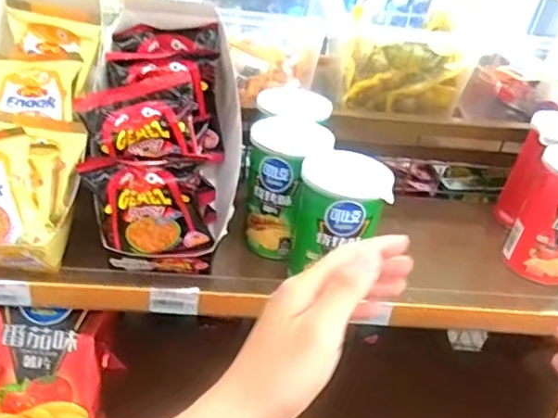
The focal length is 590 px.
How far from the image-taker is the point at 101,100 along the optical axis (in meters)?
0.500

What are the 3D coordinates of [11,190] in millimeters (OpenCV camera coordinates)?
(-221, -14, 478)

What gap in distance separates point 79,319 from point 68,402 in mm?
90

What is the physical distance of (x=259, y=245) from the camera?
572 mm

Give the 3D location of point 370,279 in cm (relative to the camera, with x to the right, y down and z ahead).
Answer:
(5.2, 4.2, 34.6)

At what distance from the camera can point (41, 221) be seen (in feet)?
1.678

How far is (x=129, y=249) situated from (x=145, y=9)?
8.96 inches

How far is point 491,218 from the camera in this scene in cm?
70.9

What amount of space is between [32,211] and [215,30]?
9.65 inches

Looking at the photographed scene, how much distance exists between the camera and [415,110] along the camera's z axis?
27.97 inches

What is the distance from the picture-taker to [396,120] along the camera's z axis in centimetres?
71.9

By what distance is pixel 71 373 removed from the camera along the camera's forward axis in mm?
598

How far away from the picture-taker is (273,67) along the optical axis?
750mm

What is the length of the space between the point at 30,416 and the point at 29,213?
0.781 feet

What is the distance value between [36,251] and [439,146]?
475mm

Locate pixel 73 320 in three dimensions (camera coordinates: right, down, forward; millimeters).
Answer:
(-219, 119, 604)

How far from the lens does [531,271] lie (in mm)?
592

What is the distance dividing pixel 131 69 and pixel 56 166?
11.1 centimetres
